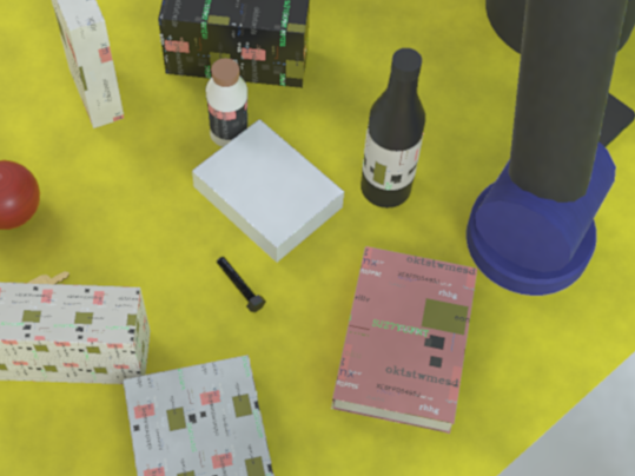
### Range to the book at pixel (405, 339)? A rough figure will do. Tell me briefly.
1125 millimeters from the camera.

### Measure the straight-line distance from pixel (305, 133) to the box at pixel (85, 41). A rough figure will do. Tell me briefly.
It comes to 284 millimeters.

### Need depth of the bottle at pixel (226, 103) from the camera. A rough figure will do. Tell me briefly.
Approximately 1199 millimeters.

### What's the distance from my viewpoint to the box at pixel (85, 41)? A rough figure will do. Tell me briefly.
Looks like 1150 millimeters.

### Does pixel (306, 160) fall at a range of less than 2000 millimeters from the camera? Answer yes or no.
Yes.

